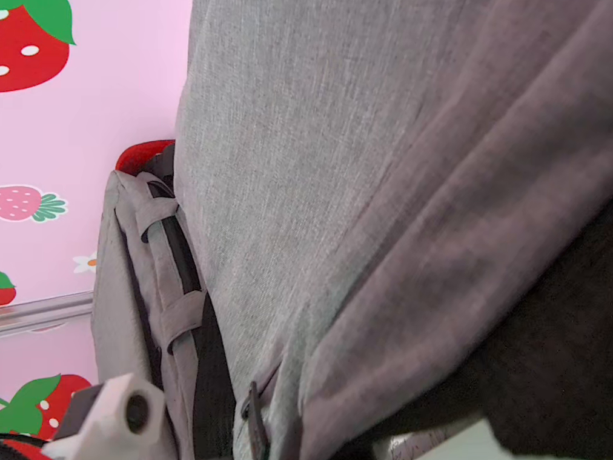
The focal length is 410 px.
**Question:** Is the surface at <164, 332> further back in the scene than the surface at <347, 133>?
**Answer:** Yep.

**Question:** Next: depth of the surface at <13, 97> minus depth of the surface at <179, 334>.
**Answer:** 86 mm.

**Question:** The surface at <132, 426> or the surface at <8, 231>, which one's closer?
**Answer:** The surface at <132, 426>.

